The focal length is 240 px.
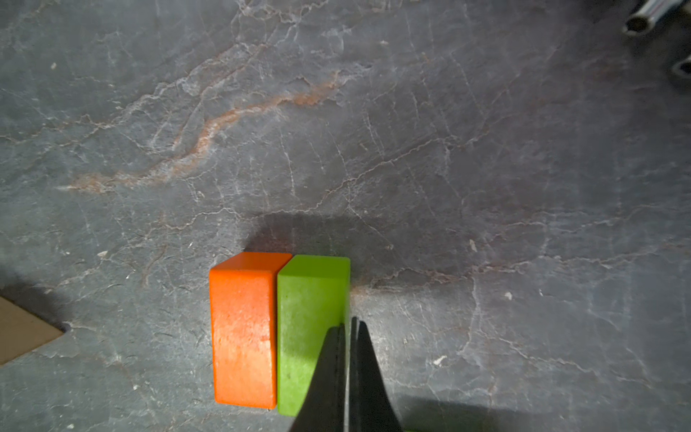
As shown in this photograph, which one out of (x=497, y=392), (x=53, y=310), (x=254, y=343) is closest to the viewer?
(x=254, y=343)

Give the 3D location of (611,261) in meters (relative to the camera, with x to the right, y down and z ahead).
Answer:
(0.135, 0.024, 0.120)

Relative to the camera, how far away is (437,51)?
0.399 ft

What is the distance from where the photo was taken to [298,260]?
0.412 feet

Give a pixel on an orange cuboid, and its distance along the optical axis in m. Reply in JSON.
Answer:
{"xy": [242, 329], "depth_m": 0.110}

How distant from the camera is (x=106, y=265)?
0.15 m

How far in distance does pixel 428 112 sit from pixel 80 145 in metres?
0.20

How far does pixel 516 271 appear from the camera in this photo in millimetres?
125

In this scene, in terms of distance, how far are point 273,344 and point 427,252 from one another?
8.7 centimetres

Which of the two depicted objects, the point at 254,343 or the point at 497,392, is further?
the point at 497,392

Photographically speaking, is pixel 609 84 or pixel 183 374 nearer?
pixel 609 84

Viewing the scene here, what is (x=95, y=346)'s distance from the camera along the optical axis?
154 mm

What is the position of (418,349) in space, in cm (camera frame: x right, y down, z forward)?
(4.3, 7.2, 13.3)

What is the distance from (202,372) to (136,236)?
0.283ft

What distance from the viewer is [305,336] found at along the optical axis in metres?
0.11

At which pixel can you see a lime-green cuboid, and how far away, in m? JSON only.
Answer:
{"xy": [302, 318], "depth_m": 0.108}

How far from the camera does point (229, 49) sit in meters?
0.13

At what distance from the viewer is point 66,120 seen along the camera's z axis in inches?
5.72

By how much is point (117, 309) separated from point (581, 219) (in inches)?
10.48
